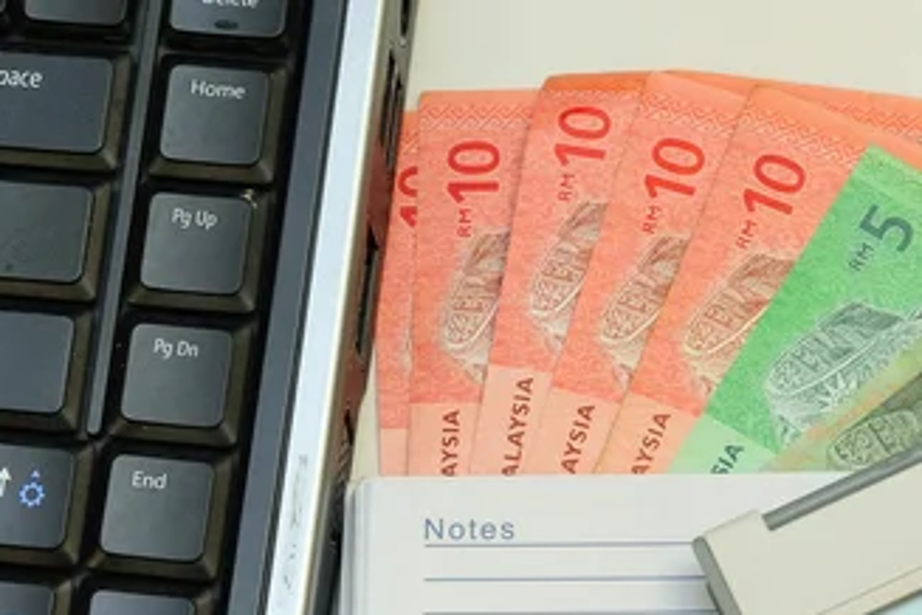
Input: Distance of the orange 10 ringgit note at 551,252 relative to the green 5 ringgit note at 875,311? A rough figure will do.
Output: ~2 inches
